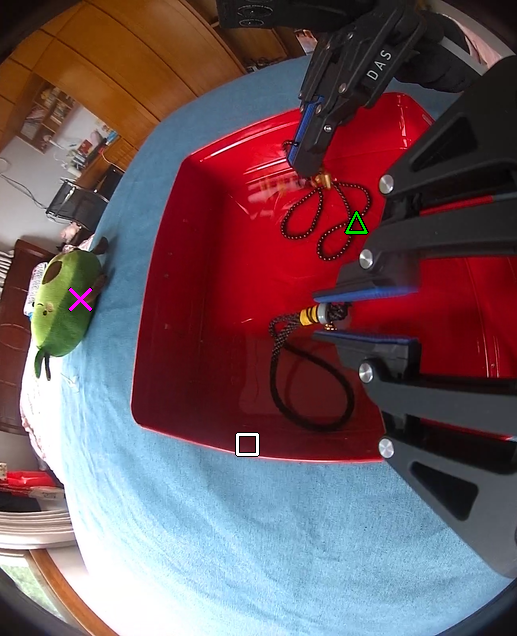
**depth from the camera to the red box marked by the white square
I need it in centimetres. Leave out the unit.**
10.7

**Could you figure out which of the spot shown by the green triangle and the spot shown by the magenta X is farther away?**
spot shown by the magenta X

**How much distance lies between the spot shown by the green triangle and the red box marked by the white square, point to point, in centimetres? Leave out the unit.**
17.5

